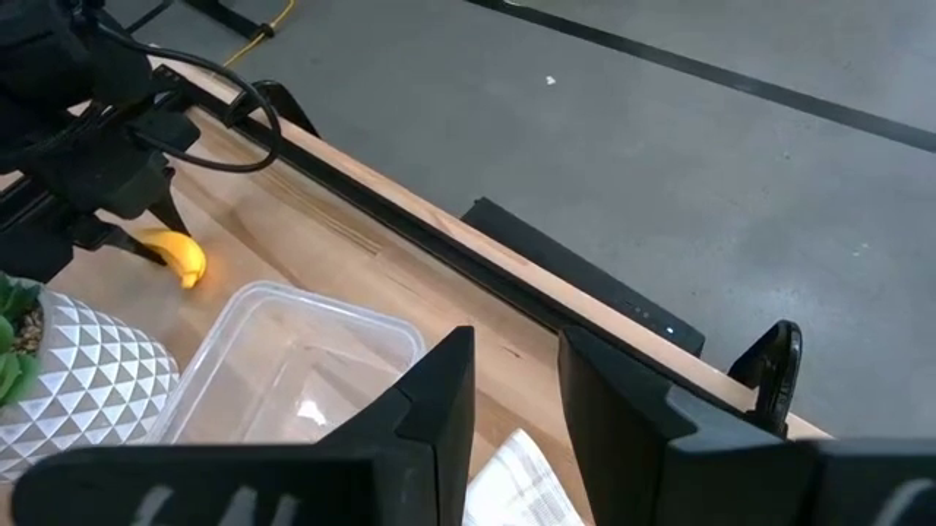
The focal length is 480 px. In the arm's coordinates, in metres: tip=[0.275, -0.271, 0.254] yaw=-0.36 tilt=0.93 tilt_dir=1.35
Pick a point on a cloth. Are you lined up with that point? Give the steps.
Cloth: pixel (515, 497)
Spot straight below the gripper: (559, 483)
Gap right in the image ≈ -0.029 m
Gap up in the image ≈ -0.009 m
Image right, in the arm's axes = (cos(yaw), sin(yaw)) = (cos(-0.36), sin(-0.36)) = (0.936, -0.352)
Image up, in the arm's axes = (-sin(yaw), cos(yaw)) = (0.352, 0.936)
Move = gap right · image right + gap up · image up = -0.029 · (0.936, -0.352) + (-0.009) · (0.352, 0.936) = (-0.030, 0.002) m
Goal = tip + move = (0.275, -0.271) + (-0.030, 0.002) = (0.245, -0.269) m
Distance to move = √((-0.030)² + 0.002²) = 0.030 m
Lined up (within 0.02 m)? 0.030 ≥ 0.02, so no
